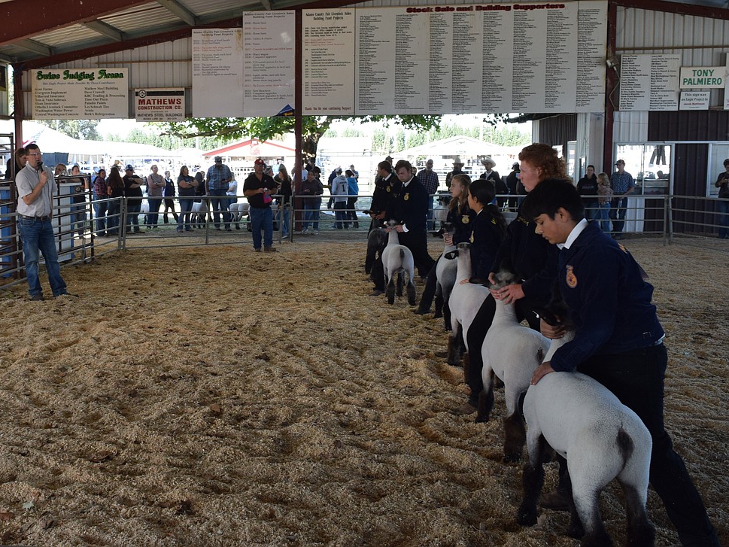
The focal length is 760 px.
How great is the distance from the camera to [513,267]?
424 centimetres

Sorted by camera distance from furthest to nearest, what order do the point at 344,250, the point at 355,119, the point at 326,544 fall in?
1. the point at 355,119
2. the point at 344,250
3. the point at 326,544

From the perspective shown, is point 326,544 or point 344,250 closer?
point 326,544

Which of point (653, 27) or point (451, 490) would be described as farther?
point (653, 27)

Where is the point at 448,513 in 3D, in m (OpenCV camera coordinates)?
(0.37, 1.05, 3.34)

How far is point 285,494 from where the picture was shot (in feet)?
11.7

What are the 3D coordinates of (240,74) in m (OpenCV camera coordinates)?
(-2.87, -4.61, 17.61)

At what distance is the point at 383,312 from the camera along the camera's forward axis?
26.5 feet

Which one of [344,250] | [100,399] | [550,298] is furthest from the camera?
[344,250]

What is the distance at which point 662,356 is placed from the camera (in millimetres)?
2970

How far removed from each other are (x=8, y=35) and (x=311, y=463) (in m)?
8.76

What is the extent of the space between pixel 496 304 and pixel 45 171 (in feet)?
19.9

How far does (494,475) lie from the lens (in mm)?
3813

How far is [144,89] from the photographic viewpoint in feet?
60.4

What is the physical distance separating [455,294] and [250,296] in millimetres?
4230

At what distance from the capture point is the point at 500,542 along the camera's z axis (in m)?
3.13

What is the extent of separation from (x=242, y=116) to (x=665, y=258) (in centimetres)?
990

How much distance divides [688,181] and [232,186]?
13.6 m

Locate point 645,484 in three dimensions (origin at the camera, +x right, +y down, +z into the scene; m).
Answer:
(1.00, 0.75, 2.71)

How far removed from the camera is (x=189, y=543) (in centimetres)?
310

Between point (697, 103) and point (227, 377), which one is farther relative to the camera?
point (697, 103)

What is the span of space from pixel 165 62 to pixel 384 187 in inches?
421

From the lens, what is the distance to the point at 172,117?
720 inches
